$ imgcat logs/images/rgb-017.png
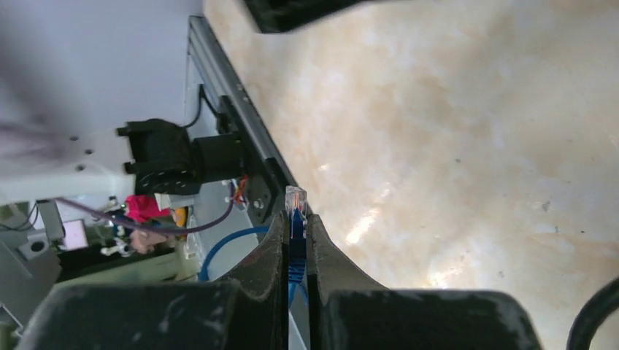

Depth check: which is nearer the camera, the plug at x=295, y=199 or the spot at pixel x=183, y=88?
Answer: I'd say the plug at x=295, y=199.
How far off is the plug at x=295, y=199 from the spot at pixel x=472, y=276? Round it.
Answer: It's about 12 centimetres.
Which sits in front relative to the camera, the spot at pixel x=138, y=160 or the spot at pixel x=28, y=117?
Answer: The closer one is the spot at pixel x=138, y=160.
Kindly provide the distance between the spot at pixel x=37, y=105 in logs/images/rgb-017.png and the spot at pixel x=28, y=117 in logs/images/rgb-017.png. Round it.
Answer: I'd say 3 centimetres.
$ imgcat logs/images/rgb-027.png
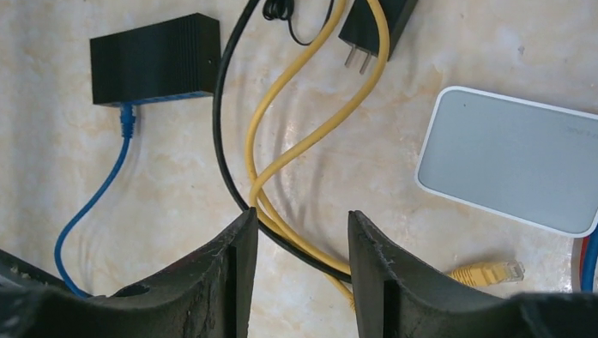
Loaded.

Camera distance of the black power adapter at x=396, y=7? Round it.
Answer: I'd estimate 24 centimetres.
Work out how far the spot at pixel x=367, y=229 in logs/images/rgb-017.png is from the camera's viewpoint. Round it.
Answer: The depth is 26 centimetres.
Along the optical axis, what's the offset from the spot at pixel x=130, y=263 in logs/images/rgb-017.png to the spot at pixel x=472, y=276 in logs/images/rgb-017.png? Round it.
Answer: That's about -283 centimetres.
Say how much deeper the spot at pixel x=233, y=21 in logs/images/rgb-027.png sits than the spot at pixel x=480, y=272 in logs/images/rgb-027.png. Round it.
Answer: Around 9 centimetres, I think.
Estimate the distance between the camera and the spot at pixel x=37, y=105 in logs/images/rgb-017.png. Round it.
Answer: Approximately 56 centimetres.
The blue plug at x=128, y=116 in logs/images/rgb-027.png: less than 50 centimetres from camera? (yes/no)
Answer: yes
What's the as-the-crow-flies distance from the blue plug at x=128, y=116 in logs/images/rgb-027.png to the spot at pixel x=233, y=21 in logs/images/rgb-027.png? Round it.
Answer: Looks like 14 centimetres.
